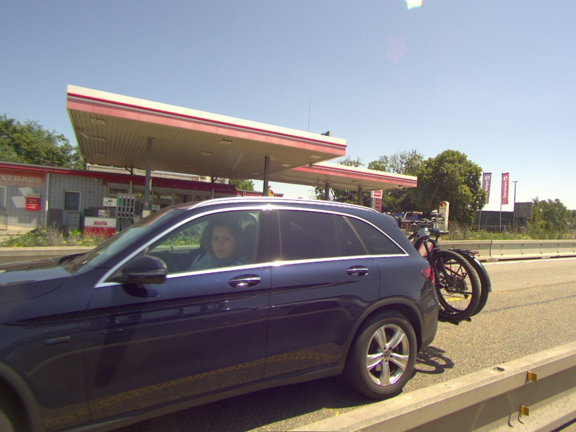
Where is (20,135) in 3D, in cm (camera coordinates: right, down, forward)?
(-3281, -950, 4507)

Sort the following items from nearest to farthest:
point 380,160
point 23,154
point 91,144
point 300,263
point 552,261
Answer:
1. point 300,263
2. point 552,261
3. point 91,144
4. point 23,154
5. point 380,160

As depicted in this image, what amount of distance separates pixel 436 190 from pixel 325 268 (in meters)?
47.2

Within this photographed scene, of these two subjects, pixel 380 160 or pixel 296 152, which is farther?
pixel 380 160

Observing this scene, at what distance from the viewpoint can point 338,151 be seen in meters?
18.3

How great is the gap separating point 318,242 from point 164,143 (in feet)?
56.6

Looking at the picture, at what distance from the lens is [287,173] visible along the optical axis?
27347 mm

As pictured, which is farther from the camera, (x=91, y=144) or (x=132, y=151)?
(x=132, y=151)

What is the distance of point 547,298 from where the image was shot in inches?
269

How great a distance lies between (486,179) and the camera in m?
46.6

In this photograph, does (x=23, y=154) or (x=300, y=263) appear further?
(x=23, y=154)

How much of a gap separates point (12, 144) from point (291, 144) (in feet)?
142

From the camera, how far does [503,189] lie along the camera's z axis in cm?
4645

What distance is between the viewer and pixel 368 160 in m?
67.9

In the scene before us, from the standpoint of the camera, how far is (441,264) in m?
3.46

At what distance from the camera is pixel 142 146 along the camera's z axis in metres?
19.6

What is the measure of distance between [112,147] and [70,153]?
32.7 metres

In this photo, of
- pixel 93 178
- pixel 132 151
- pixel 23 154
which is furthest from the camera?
pixel 23 154

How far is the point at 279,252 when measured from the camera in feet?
12.2

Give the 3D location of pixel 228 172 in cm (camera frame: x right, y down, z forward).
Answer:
(-473, -332, 2872)

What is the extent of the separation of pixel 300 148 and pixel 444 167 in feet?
110

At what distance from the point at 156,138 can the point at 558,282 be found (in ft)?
54.9

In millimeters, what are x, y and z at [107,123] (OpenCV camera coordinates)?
(-7464, -3679, 15054)
